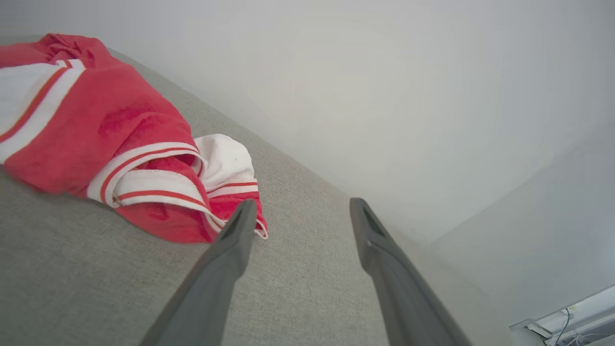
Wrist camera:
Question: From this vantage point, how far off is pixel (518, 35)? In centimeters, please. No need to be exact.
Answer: I'd estimate 45 centimeters.

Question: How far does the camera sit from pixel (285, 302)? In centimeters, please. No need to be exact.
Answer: Pixel (285, 302) sits about 22 centimeters away.

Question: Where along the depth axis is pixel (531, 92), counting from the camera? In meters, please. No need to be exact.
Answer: 0.51 meters, roughly.

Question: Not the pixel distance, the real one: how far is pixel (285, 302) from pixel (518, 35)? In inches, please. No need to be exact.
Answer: The distance is about 25 inches.

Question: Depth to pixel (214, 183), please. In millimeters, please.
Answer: Depth: 223 millimeters.

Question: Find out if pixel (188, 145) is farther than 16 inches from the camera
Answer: Nope.

